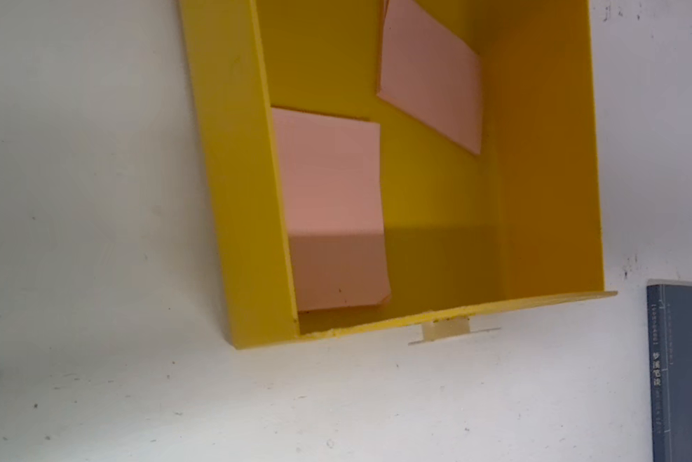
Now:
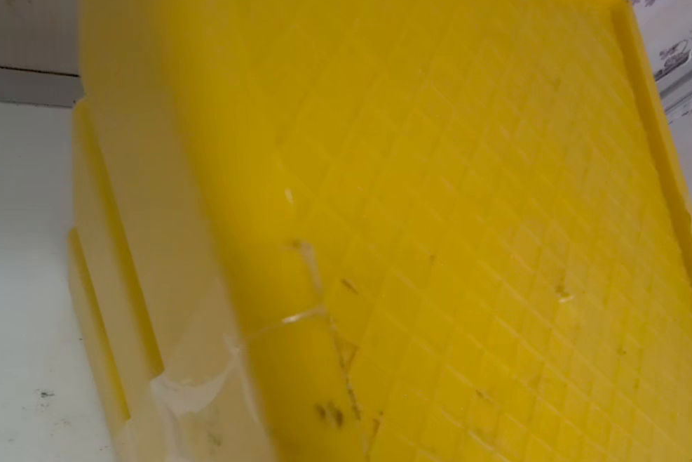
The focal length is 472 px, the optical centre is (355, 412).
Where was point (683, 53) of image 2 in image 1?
out of view
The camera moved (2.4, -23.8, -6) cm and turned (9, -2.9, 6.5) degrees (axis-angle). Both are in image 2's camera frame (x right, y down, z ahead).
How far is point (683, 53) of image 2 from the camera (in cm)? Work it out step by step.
Same point in image 1: out of view, so can't triangulate
Depth by eye ≈ 54.1 cm
